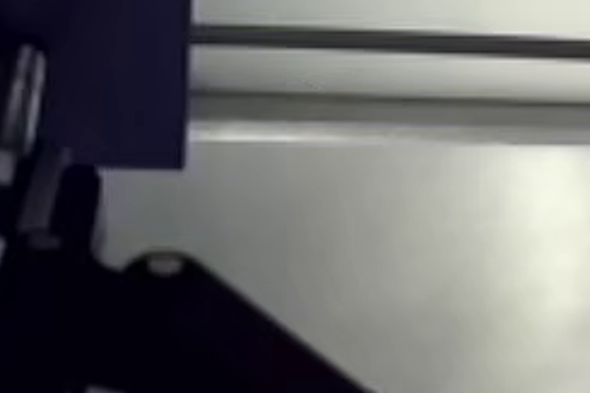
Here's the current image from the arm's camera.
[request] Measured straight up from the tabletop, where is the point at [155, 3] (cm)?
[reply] It's 6.8 cm up.
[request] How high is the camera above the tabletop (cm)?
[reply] The camera is at 23.1 cm.
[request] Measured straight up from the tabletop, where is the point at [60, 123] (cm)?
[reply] Its height is 6.8 cm.
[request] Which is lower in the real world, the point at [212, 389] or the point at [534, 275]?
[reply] The point at [534, 275] is lower.
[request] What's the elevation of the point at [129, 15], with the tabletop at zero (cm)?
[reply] It's 6.8 cm up.
